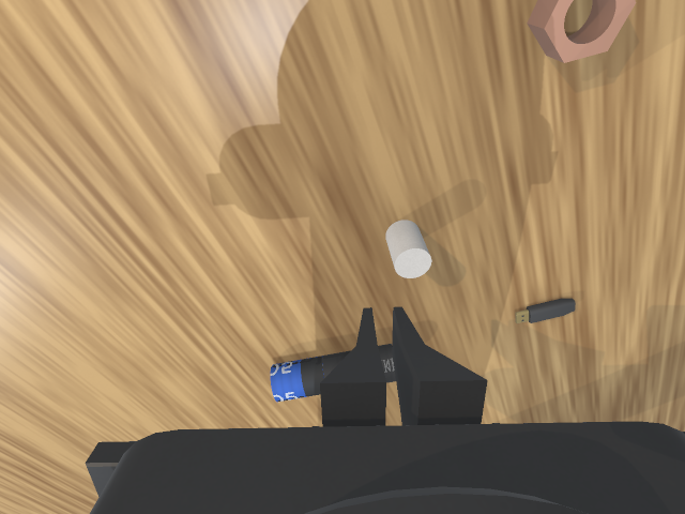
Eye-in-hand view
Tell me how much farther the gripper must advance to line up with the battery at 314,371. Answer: 72 mm
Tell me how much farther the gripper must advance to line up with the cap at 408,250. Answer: 50 mm
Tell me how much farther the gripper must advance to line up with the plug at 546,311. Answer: 86 mm
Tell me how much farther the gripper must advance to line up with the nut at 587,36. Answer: 54 mm
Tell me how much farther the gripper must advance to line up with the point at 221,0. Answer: 50 mm
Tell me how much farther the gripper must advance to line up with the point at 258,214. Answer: 67 mm
